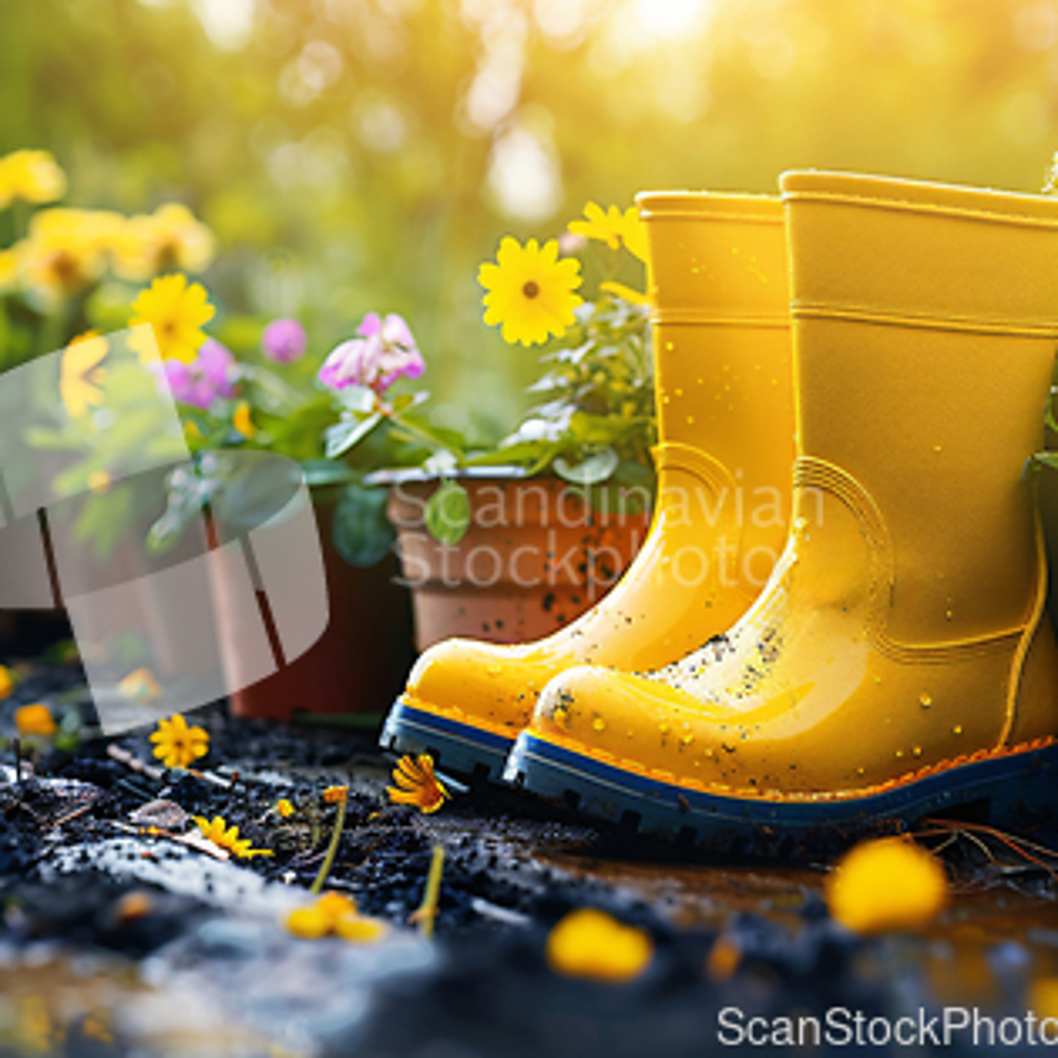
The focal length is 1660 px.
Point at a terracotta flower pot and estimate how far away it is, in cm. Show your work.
Pixel: (508, 555)
Edge pixels: (404, 562), (639, 545)
Apparent span = sqrt((639 - 404)^2 + (562 - 545)^2) = 236 px
Actual span ≈ 13.7 cm
Depth = focal length * actual span / apparent span = 1660 * 13.7 / 236 = 96.4 cm
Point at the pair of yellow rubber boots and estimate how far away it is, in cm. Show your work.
Pixel: (807, 535)
Edge pixels: (666, 831), (975, 193)
Apparent span = sqrt((975 - 666)^2 + (831 - 193)^2) = 709 px
Actual span ≈ 34.4 cm
Depth = focal length * actual span / apparent span = 1660 * 34.4 / 709 = 80.5 cm
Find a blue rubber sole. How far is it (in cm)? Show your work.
Pixel: (787, 821)
Edge pixels: (505, 774), (1056, 801)
Apparent span = sqrt((1056 - 505)^2 + (801 - 774)^2) = 552 px
Actual span ≈ 25.3 cm
Depth = focal length * actual span / apparent span = 1660 * 25.3 / 552 = 76.1 cm
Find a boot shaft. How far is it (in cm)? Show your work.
Pixel: (932, 377)
Edge pixels: (905, 183), (965, 636)
Apparent span = sqrt((965 - 905)^2 + (636 - 183)^2) = 457 px
Actual span ≈ 22.1 cm
Depth = focal length * actual span / apparent span = 1660 * 22.1 / 457 = 80.3 cm
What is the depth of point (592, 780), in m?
0.76
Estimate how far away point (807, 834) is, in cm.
76.4
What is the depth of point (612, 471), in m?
0.95
